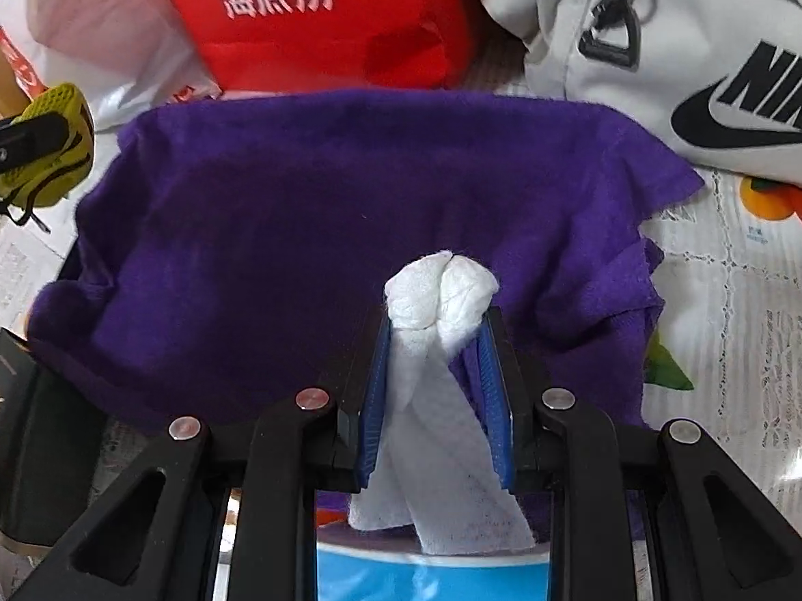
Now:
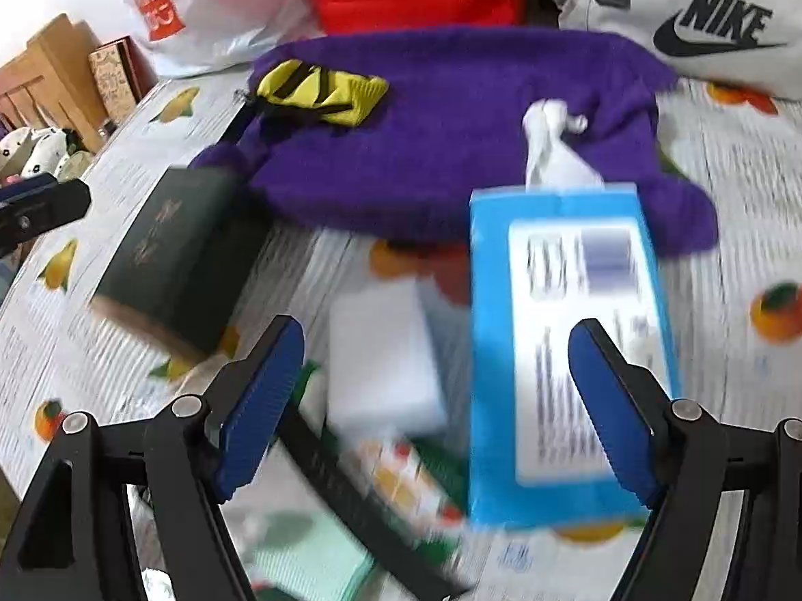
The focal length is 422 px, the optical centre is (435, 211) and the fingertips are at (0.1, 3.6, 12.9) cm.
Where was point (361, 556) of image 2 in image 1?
out of view
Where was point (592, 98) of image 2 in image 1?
[557, 232]
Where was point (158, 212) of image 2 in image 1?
out of view
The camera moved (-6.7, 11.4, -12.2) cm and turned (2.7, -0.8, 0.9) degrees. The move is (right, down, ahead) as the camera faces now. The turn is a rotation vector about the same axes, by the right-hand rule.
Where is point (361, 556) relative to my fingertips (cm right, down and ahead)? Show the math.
Match in image 1: out of view, so can't triangulate
Depth by eye ≈ 14.6 cm
Right of the camera ≈ -3.5 cm
Down from the camera ≈ 16.2 cm
Offset = (right, down, depth) − fingertips = (-3.5, 16.2, 14.6) − (0.1, 3.6, 12.9) = (-3.6, 12.6, 1.7) cm
Between the fingers? no
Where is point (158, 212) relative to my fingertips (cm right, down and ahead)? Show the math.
Match in image 1: out of view, so can't triangulate
Depth by eye ≈ 23.5 cm
Right of the camera ≈ -18.3 cm
Down from the camera ≈ 0.1 cm
Offset = (right, down, depth) − fingertips = (-18.3, 0.1, 23.5) − (0.1, 3.6, 12.9) = (-18.4, -3.5, 10.6) cm
Between the fingers? no
